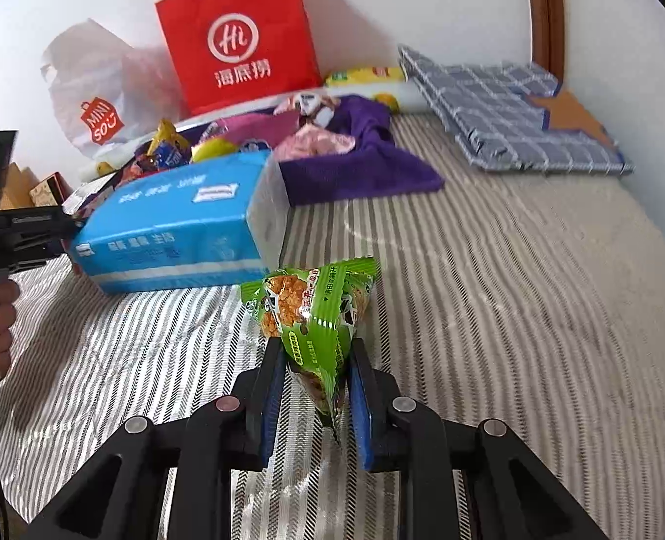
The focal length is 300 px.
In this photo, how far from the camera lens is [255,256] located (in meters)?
0.166

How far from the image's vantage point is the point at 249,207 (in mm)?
151

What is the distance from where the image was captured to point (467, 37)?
1.336ft

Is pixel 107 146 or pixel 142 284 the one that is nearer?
pixel 142 284

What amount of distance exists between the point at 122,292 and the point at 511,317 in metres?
0.270

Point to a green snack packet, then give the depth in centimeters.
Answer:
[315, 314], 10.4 centimeters

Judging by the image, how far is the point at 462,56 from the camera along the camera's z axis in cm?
43.9

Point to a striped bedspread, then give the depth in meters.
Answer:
[482,280], 0.167 meters

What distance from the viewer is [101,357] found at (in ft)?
0.511

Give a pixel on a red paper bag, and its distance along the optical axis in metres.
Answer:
[239,35], 0.337 metres

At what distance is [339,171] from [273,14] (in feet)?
1.040

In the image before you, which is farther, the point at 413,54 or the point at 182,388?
the point at 413,54

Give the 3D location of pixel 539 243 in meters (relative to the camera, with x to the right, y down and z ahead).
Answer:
(0.149, -0.019, 0.180)

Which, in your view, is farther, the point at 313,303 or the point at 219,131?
the point at 219,131

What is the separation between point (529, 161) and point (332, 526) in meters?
0.305

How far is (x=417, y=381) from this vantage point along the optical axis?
130mm

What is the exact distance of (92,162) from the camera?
0.417m

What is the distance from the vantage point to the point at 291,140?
0.811ft

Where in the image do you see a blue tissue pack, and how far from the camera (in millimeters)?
(177, 226), 151 millimeters

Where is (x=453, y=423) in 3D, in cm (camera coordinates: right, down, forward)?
(3.5, 4.3, 7.3)

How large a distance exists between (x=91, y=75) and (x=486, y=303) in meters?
0.613

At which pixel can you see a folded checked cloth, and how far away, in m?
[506, 113], 0.290 m
